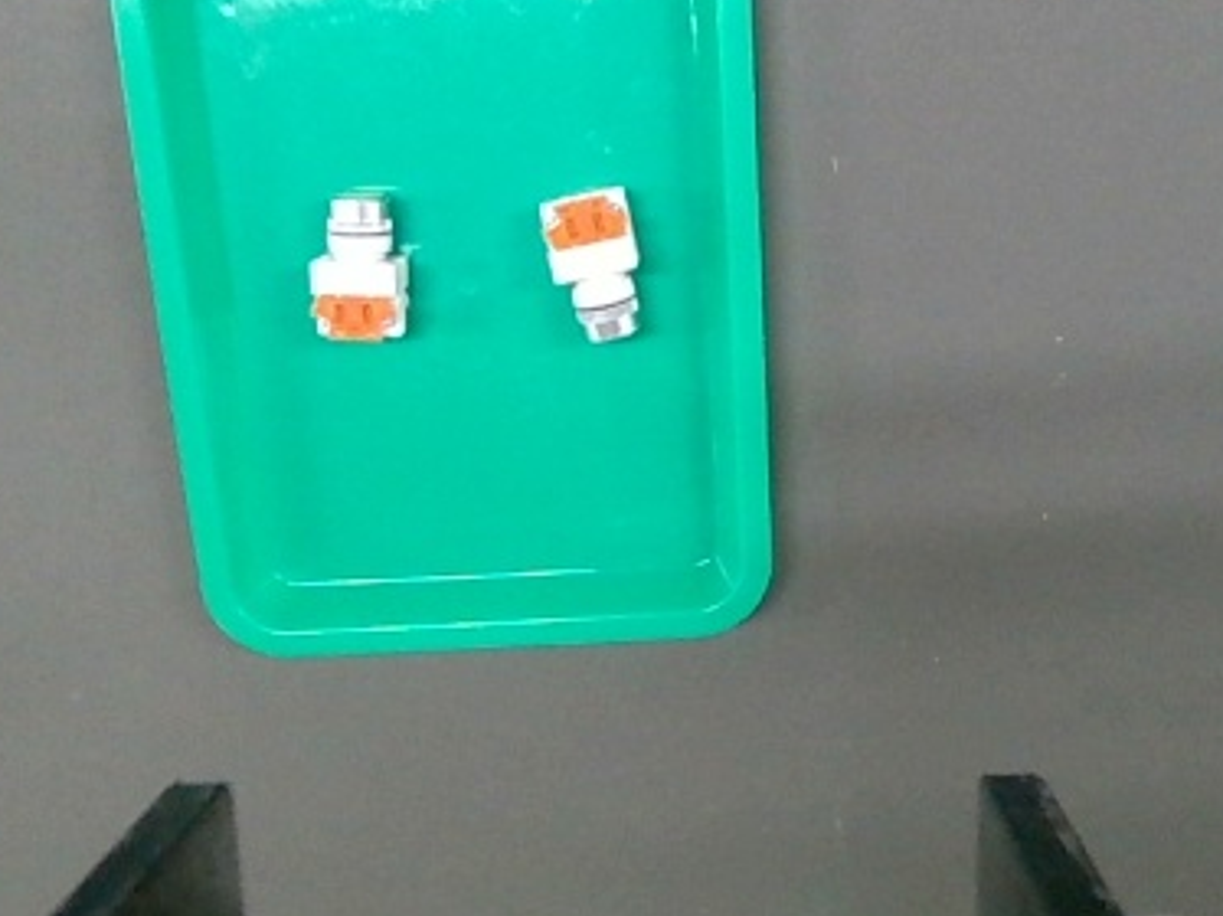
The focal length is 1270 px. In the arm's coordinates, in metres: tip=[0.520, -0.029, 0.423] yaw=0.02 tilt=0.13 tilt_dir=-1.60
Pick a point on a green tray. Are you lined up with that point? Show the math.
Green tray: at (452, 466)
Spot straight below the gripper: (676, 321)
Error right in the image ~ -0.107 m
Error up in the image ~ -0.067 m
Image right, in the arm's axes = (cos(yaw), sin(yaw)) = (cos(0.02), sin(0.02)) = (1.000, 0.020)
Image up, in the arm's axes = (-sin(yaw), cos(yaw)) = (-0.020, 1.000)
Move = error right * image right + error up * image up = -0.107 * (1.000, 0.020) + (-0.067) * (-0.020, 1.000) = (-0.106, -0.069) m
Target = tip + move = (0.520, -0.029) + (-0.106, -0.069) = (0.414, -0.098) m
Length of the move = sqrt((-0.106)**2 + (-0.069)**2) = 0.126 m
Lined up (within 0.02 m)? 0.126 >= 0.02, so no
